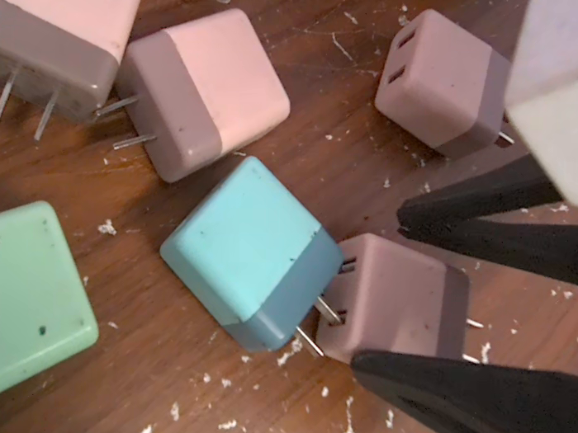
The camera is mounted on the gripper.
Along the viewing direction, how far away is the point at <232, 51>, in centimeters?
17.8 centimeters.

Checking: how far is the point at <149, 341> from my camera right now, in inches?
6.9 inches.

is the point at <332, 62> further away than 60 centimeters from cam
No.

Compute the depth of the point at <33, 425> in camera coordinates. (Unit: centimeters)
15.3 centimeters.

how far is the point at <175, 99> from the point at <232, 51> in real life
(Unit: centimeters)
2.7 centimeters.

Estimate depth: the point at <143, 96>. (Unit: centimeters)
16.8 centimeters.

